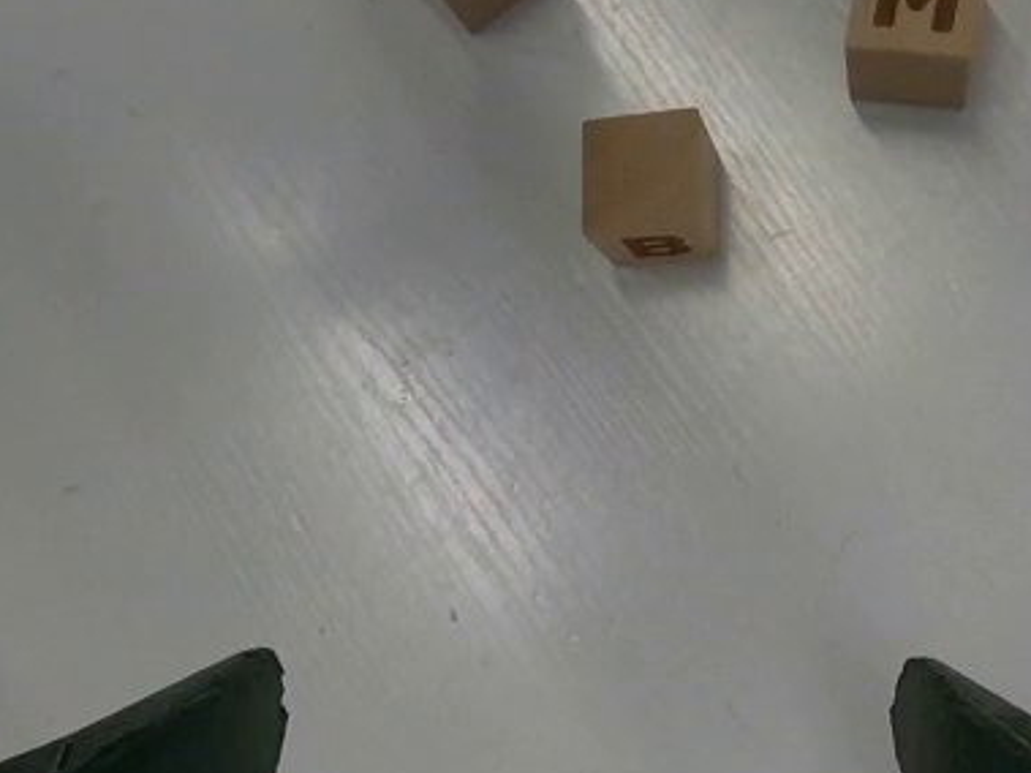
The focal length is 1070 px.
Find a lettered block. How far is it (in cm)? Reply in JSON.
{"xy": [918, 14], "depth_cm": 24.7}
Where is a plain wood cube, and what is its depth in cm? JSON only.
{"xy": [651, 170], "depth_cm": 26.3}
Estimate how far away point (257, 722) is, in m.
0.141
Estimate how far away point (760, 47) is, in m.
0.284
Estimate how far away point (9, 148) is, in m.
0.344
